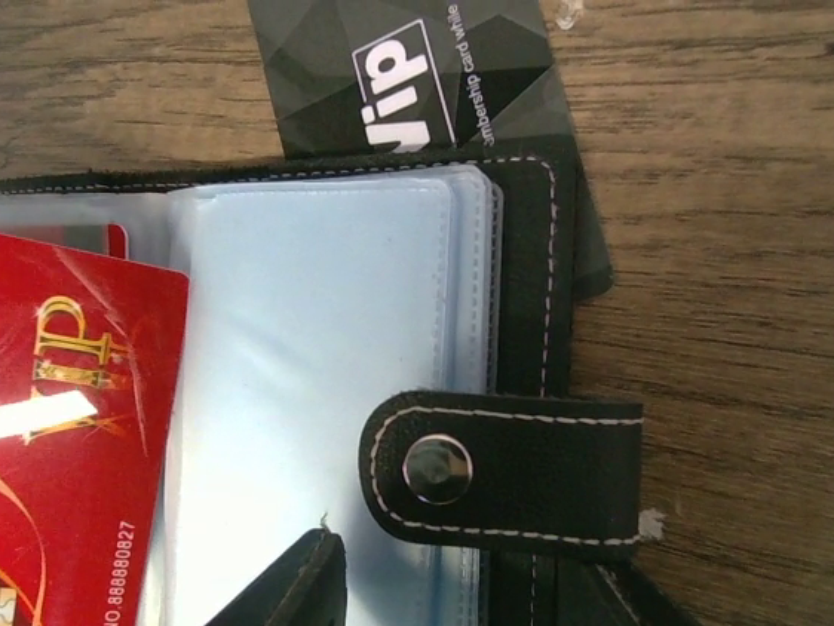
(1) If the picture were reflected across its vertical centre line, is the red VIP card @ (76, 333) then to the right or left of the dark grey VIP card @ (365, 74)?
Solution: right
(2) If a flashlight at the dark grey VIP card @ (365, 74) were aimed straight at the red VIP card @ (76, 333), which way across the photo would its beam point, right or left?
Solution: left
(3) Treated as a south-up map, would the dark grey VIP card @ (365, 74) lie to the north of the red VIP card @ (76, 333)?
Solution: no
